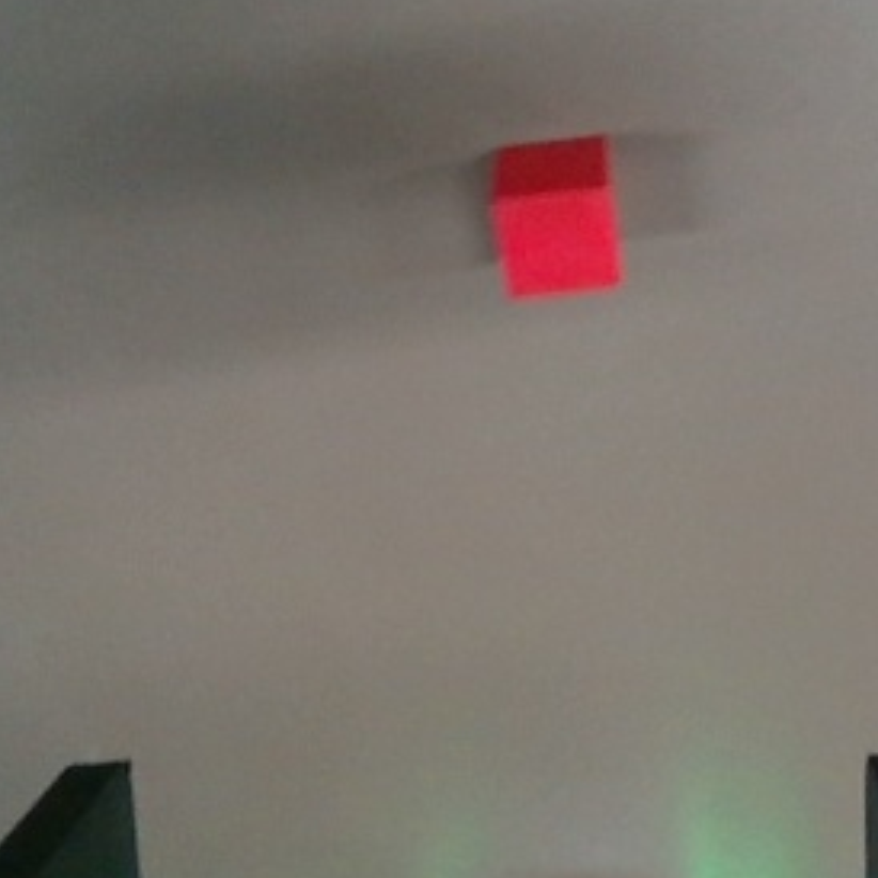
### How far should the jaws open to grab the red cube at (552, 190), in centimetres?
I'd estimate 3.6 centimetres.

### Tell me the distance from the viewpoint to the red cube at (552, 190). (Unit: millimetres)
Estimated at 369 millimetres.

